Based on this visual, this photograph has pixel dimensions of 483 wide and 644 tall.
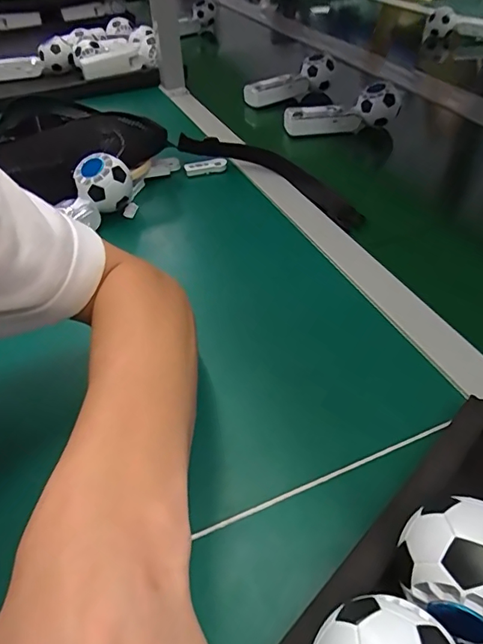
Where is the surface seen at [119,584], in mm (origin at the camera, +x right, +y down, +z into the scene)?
(-37, 79, 144)

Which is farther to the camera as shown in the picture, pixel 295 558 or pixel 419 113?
pixel 419 113

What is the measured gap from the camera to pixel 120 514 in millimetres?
162

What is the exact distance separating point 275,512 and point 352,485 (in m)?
0.053

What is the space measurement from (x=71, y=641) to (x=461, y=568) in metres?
0.160

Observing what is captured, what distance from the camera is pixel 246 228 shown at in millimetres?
581

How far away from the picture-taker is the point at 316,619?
0.766 ft

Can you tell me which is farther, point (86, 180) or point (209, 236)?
point (209, 236)

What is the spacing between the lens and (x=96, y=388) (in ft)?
0.764

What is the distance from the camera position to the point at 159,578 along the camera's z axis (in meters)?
0.152

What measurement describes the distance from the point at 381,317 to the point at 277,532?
0.732 ft

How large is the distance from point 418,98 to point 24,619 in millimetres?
1056

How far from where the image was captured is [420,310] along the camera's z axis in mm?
426

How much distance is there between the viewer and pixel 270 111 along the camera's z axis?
2.647 ft

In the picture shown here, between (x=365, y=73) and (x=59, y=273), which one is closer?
(x=59, y=273)

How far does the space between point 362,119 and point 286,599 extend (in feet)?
2.283

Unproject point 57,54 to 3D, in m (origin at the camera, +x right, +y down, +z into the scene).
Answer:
(-0.372, -0.539, 0.967)

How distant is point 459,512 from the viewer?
0.224 metres

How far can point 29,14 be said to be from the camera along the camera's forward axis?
4.291 feet

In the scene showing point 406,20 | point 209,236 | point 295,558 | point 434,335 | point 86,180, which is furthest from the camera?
point 406,20

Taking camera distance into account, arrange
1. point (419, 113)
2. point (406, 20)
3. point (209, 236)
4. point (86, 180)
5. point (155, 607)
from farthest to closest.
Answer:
1. point (406, 20)
2. point (419, 113)
3. point (209, 236)
4. point (86, 180)
5. point (155, 607)

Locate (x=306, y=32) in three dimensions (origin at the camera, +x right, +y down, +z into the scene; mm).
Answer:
(188, -833, 1379)

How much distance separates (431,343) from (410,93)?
0.770 meters
